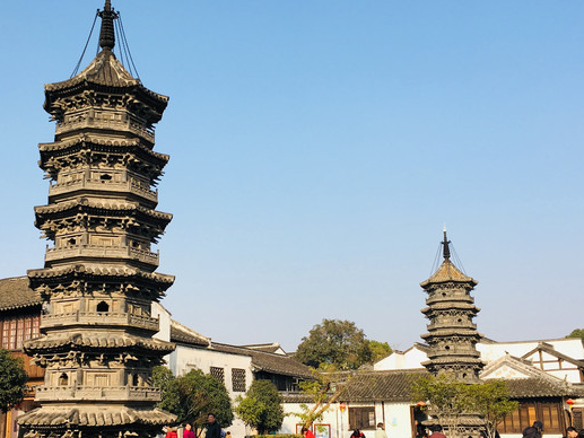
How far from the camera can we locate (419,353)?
6100 cm

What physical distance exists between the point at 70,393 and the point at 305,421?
26560 mm

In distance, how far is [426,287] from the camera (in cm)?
3437

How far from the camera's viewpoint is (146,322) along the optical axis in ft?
53.9

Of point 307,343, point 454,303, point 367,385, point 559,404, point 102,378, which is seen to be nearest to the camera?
point 102,378

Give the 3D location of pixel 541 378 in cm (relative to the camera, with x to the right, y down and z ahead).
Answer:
(1539, 993, 4221)

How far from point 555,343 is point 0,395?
141ft

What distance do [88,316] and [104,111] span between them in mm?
5641

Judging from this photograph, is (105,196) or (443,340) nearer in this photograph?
(105,196)

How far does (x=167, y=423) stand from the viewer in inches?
632

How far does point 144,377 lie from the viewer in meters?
16.4

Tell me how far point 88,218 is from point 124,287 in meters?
1.99

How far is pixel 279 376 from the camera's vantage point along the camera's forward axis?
56.0 meters

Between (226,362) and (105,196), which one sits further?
(226,362)

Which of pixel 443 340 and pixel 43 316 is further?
pixel 443 340

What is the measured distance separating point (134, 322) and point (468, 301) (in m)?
21.4

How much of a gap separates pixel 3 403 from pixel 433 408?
70.1 ft

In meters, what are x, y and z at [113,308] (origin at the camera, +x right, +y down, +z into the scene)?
(-4.37, 2.20, 16.01)

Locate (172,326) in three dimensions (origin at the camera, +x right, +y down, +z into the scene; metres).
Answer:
(-8.34, 7.51, 45.76)

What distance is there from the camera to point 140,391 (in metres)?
15.7

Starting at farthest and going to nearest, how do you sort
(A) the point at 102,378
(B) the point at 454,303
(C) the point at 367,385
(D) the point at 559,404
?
1. (C) the point at 367,385
2. (D) the point at 559,404
3. (B) the point at 454,303
4. (A) the point at 102,378

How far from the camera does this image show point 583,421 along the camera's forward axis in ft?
134

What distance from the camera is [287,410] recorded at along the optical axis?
52.3 m
